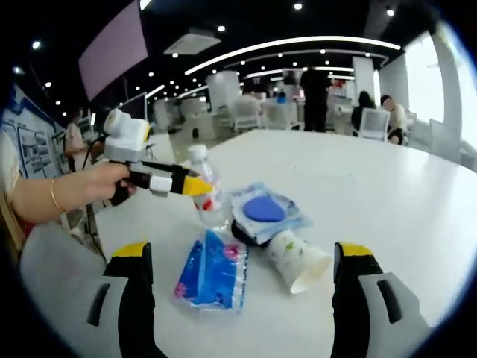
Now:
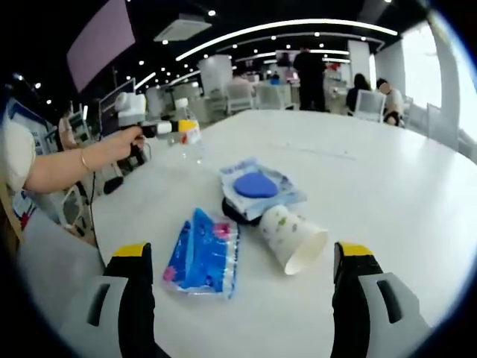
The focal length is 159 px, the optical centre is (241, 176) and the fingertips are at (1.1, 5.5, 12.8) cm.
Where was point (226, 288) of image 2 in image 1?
[235, 304]
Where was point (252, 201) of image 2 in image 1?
[261, 225]
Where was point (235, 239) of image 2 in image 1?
[244, 260]
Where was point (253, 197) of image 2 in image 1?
[261, 221]
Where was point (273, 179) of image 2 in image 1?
[280, 203]
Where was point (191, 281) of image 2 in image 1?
[202, 298]
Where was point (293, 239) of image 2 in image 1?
[299, 263]
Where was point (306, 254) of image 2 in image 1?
[311, 276]
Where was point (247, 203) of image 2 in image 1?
[256, 227]
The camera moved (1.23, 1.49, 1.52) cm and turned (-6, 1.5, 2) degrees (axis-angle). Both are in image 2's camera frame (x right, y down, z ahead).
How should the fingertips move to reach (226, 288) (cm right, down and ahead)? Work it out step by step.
Match in image 1: (235, 304)
Lens distortion: too large to triangulate
Depth: about 16.2 cm
Right of the camera: about -1.9 cm
Down from the camera: about 14.1 cm
From the fingertips = (right, down, depth) - fingertips = (-1.9, 14.1, 16.2) - (1.1, 5.5, 12.8) = (-3.0, 8.6, 3.4) cm
Would closing now pinch that exact spot? no
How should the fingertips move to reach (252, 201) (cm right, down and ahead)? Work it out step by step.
Match in image 1: (261, 225)
Lens distortion: small
Corrected for the turn = (261, 225) rotated by (6, -1.5, -2) degrees = (258, 207)
Parallax in x = 258 - 252 = 6 px, too small to triangulate
Depth: about 25.8 cm
Right of the camera = (x - centre x) * depth / focal length = (252 - 241) * 25.8 / 159 = 1.8 cm
Down from the camera = (y - centre y) * depth / focal length = (201 - 176) * 25.8 / 159 = 4.1 cm
From the fingertips = (right, down, depth) - fingertips = (1.8, 4.1, 25.8) - (1.1, 5.5, 12.8) = (0.7, -1.4, 13.0) cm
Would closing now pinch that exact spot? no
